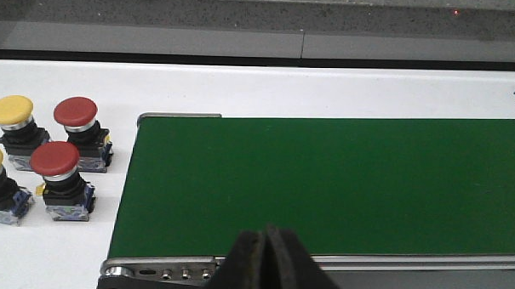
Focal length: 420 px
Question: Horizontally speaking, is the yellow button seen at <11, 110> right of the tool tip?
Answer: no

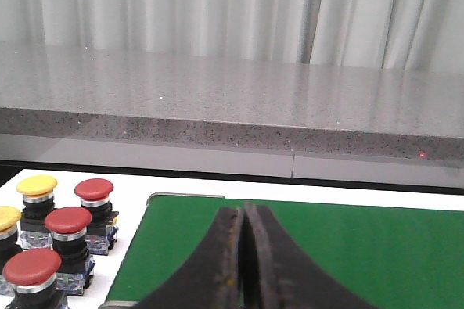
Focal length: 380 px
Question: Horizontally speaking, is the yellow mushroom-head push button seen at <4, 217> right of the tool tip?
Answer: no

